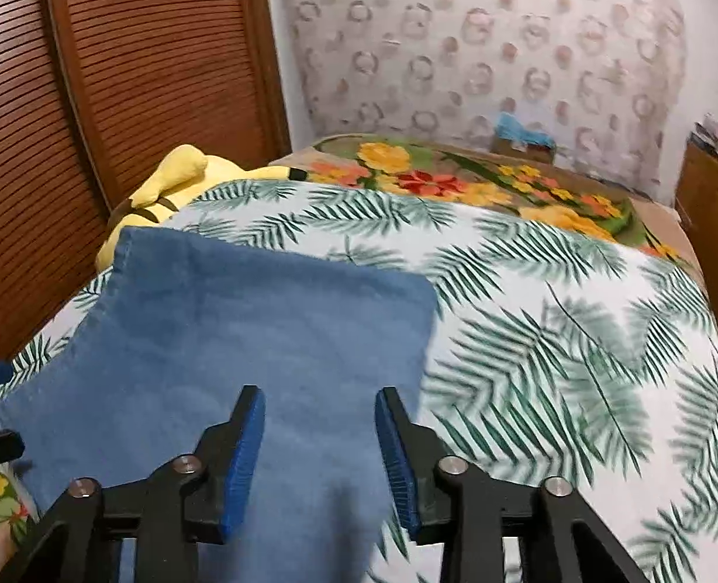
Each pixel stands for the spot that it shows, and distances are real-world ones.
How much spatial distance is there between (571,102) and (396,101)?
38.23 inches

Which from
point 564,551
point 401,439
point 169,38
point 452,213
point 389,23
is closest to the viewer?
point 564,551

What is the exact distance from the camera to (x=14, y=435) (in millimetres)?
133

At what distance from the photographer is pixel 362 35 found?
1714mm

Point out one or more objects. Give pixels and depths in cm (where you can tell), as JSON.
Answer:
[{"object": "floral blanket", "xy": [469, 181], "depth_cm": 117.9}, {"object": "pants", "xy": [228, 350]}]

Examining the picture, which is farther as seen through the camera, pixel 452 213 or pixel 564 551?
pixel 452 213

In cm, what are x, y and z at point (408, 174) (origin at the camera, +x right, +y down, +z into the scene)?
(17.0, -38.5, 119.8)

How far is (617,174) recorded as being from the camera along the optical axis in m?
1.634

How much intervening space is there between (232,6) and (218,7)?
72mm

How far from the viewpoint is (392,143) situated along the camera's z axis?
1.417 metres

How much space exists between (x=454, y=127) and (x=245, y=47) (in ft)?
4.078

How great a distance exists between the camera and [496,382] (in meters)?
0.211

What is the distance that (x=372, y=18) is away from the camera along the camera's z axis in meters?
1.633

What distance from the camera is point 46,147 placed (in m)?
0.524

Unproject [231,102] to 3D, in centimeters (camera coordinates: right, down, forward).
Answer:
(-38.8, -61.1, 104.5)

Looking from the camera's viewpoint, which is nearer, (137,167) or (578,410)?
(578,410)

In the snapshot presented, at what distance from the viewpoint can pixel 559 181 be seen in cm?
123.6

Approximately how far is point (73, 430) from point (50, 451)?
2.1cm
